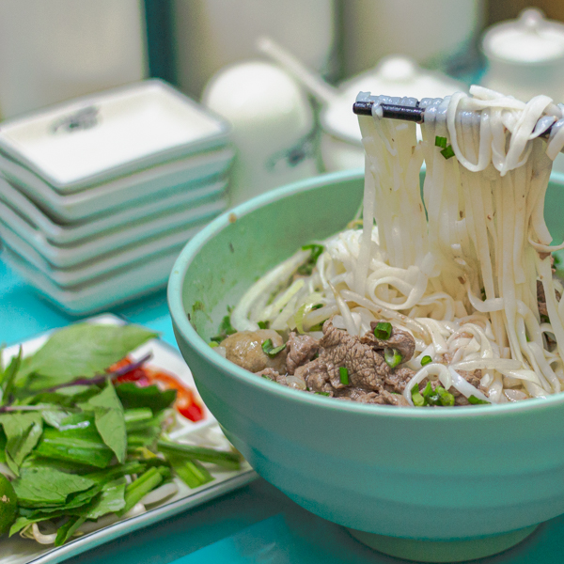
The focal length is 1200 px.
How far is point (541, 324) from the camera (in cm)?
47.6
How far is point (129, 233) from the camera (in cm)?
59.2
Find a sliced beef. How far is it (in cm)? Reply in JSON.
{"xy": [354, 364], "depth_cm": 45.1}
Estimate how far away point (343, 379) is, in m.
0.45
